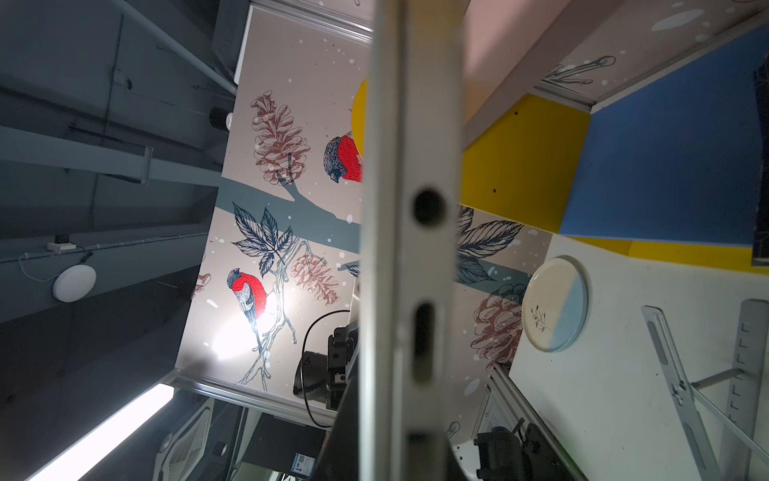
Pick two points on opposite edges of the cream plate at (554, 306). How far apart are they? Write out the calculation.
True size: about 20.4 cm
Edges: (554, 258), (554, 351)
Size in pixels = 351 - 258 = 93 px
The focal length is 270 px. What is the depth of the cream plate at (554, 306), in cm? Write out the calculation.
Depth = focal length * true size / size in pixels = 270 * 20.4 / 93 = 59.2 cm
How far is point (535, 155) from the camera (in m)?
0.466
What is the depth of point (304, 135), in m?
0.757
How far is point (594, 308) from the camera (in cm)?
53.0
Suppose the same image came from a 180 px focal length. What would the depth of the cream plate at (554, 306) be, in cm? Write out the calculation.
Depth = focal length * true size / size in pixels = 180 * 20.4 / 93 = 39.5 cm
